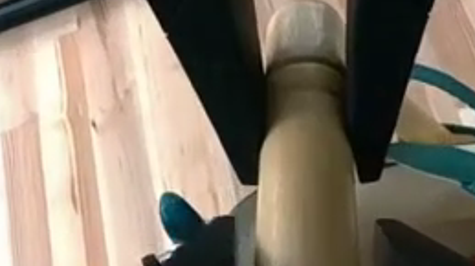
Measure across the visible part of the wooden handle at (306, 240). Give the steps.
Physical size ≈ 1.6 cm
Edge pixels: (257, 240), (356, 240)
Size in the image = 356 − 257 = 99 px
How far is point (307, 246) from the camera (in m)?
0.092
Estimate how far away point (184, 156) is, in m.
0.447
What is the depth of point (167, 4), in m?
0.092
